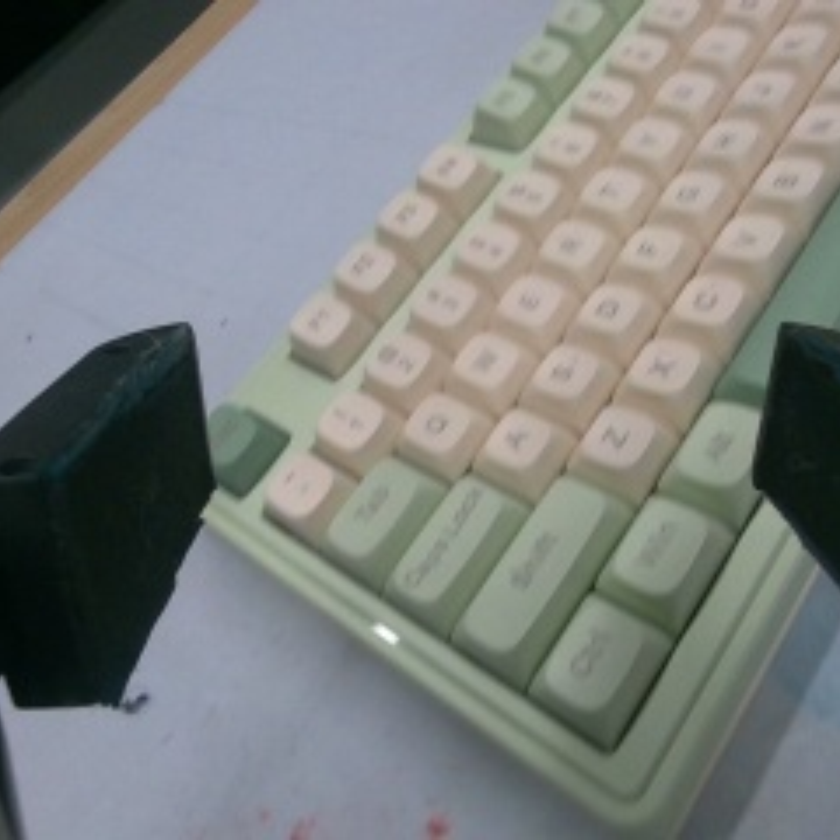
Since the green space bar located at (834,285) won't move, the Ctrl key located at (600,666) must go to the right in the image to meet it.
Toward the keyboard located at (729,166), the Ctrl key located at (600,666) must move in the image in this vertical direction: up.
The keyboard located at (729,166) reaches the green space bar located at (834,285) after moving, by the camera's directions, 0.5 inches right, 1.3 inches down and 1.1 inches back.
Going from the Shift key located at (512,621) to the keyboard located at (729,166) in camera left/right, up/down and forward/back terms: 2.2 inches right, 3.9 inches up and 1.7 inches forward.
